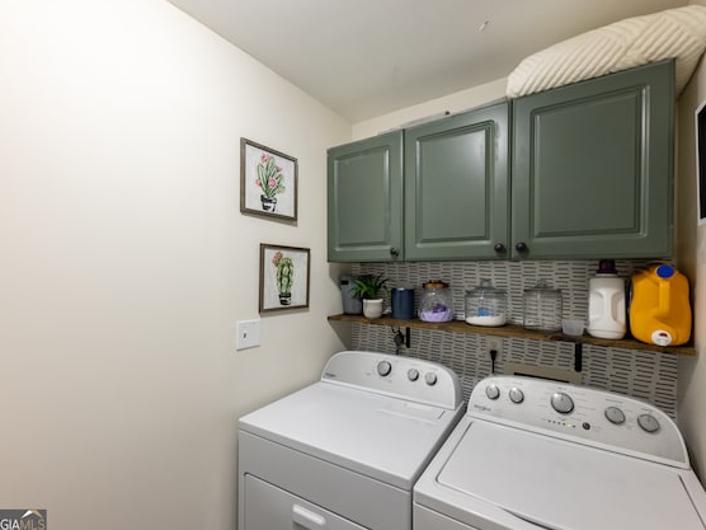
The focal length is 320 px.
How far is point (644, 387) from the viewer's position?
1.18 m

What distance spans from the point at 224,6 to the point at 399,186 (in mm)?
934

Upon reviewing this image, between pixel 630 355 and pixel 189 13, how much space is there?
7.07ft

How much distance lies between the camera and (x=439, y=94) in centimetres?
166

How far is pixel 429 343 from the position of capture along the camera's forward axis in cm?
172

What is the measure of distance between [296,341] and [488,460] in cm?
100

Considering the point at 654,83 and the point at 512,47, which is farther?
the point at 512,47

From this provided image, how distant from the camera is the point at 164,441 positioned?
3.83 feet

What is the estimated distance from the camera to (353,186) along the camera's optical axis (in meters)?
1.66

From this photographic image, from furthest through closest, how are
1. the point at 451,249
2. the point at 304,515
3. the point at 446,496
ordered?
the point at 451,249 > the point at 304,515 > the point at 446,496

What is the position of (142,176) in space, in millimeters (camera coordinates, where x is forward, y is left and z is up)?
(1115, 700, 299)

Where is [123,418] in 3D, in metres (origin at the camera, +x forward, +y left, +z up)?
(1.08, 0.73, -0.50)

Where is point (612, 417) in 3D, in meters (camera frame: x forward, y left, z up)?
(1.03, -0.89, -0.52)

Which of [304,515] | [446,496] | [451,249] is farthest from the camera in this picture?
[451,249]

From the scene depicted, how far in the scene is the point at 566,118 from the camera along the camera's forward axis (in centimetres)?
107

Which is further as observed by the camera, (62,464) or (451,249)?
(451,249)

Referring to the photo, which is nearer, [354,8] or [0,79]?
[0,79]

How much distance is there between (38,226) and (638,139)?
1789 mm

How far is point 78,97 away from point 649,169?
1.74 m

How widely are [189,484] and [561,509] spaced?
1248 mm

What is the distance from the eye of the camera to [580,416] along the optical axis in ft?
3.58

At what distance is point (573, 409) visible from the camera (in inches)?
43.6

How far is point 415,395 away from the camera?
144cm
